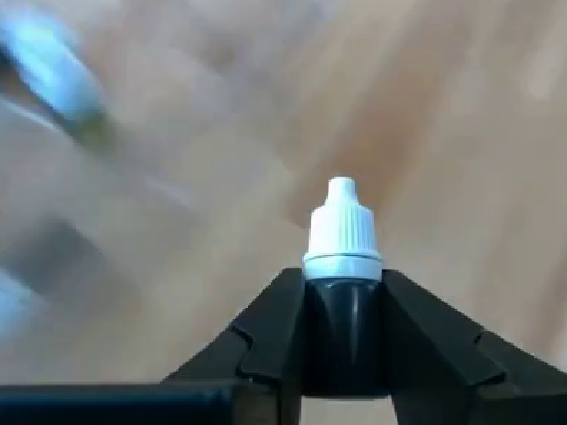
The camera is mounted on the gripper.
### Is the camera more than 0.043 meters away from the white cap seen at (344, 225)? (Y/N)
Y

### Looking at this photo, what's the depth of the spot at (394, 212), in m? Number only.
0.186

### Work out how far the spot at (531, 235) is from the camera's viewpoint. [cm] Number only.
18.8

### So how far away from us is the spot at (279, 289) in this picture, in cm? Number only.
9.2

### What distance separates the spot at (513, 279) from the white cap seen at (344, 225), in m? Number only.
0.114

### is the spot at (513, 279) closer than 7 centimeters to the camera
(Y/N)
N

